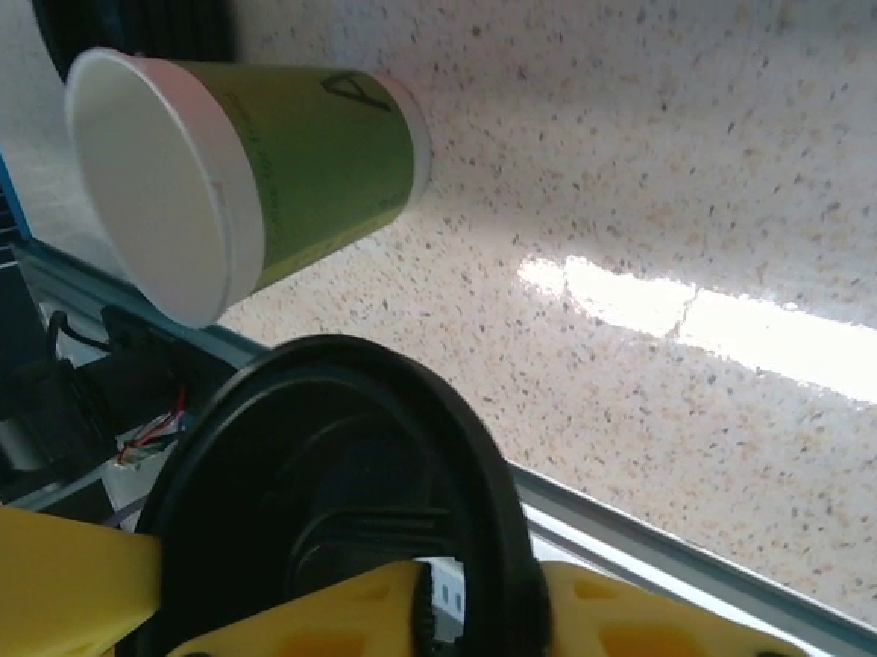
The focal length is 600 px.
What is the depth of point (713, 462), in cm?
22.9
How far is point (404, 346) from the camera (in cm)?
31.3
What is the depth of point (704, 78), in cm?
17.7
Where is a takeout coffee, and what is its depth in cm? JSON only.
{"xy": [310, 158], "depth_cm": 19.5}
